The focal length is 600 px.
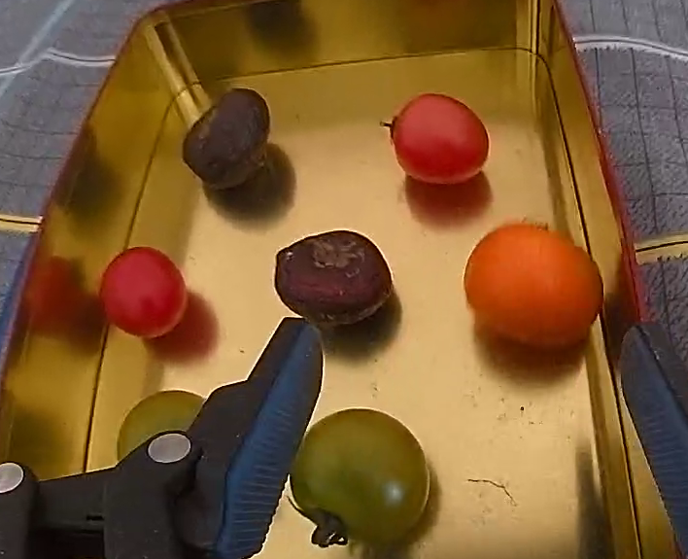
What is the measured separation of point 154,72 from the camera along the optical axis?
0.24m

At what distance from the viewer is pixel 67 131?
28.4cm

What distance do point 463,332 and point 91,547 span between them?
137 mm

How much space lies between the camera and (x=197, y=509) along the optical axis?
0.246 ft

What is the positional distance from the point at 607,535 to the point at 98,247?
19.4 centimetres

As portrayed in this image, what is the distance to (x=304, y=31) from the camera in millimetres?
238

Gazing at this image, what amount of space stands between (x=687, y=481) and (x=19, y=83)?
14.95 inches

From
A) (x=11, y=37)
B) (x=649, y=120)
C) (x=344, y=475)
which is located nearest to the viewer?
(x=344, y=475)

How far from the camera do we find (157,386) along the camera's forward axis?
0.20 metres

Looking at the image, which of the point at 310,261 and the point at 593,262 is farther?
the point at 310,261

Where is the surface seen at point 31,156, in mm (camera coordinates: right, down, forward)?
(-168, -56, 281)

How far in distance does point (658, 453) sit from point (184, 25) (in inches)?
9.34

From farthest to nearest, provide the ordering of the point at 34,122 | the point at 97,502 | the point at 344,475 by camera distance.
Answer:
the point at 34,122 → the point at 344,475 → the point at 97,502

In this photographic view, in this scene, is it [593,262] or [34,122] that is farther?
[34,122]

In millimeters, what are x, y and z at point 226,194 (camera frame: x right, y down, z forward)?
(-48, -33, 237)

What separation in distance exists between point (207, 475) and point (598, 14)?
26.4 centimetres

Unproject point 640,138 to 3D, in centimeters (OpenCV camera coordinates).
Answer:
(11.3, -5.2, 20.4)

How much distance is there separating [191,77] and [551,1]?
163mm

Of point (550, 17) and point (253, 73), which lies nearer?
point (550, 17)

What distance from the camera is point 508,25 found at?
0.735 feet

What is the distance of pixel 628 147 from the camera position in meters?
0.20

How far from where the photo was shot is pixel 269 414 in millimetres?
94

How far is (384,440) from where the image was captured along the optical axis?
0.15m
